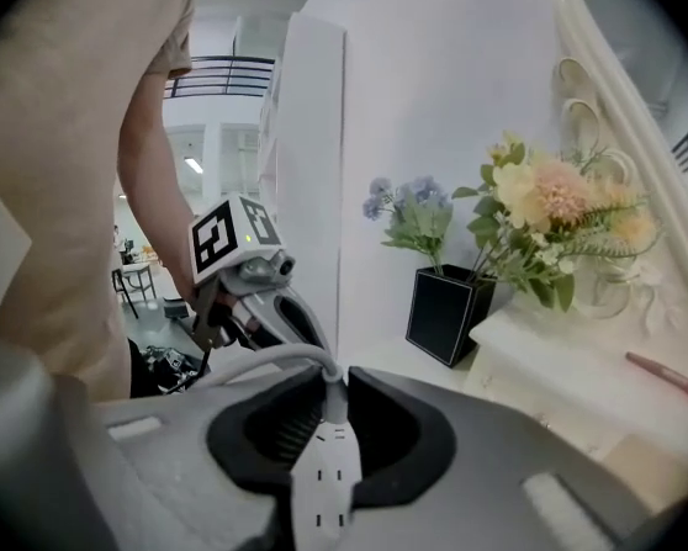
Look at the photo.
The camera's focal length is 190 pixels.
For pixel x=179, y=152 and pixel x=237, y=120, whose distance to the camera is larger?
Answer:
pixel x=179, y=152
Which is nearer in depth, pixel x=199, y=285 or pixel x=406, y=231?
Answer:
pixel x=199, y=285
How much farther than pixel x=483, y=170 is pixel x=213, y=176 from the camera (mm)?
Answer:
1844
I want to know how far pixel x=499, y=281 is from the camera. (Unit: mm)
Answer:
176
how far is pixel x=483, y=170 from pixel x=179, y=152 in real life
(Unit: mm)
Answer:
4242
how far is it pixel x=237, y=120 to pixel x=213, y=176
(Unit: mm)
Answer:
911
